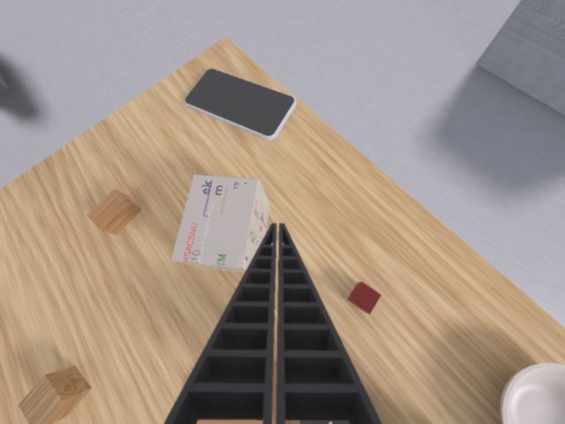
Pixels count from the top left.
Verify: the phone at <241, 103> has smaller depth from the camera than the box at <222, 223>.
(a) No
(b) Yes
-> a
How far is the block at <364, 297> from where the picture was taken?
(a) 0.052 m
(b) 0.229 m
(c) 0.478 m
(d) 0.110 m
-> b
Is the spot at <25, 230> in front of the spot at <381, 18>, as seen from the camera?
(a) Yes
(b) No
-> a
